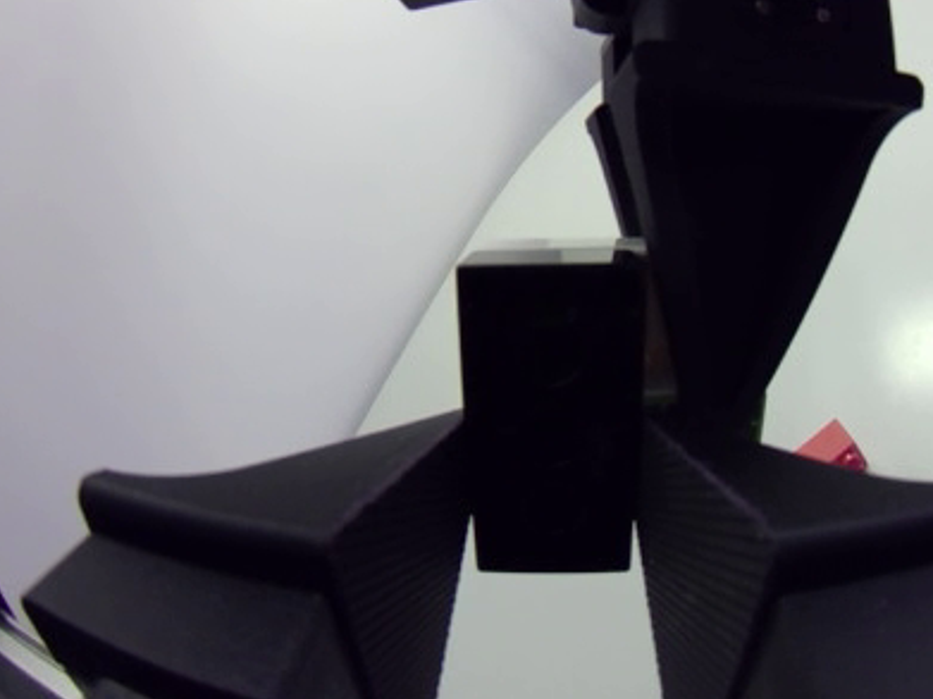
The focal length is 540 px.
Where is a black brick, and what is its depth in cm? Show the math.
Location: (554, 366)
Edge pixels: (466, 414), (637, 408)
Size in the image = √((637 − 466)² + (414 − 408)²) = 171 px
Actual size ≈ 2.9 cm
Distance = focal length × actual size / size in the image = 540 × 2.9 / 171 = 9.2 cm
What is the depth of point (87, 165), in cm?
48.7
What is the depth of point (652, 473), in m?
0.09
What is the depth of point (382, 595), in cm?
5.0
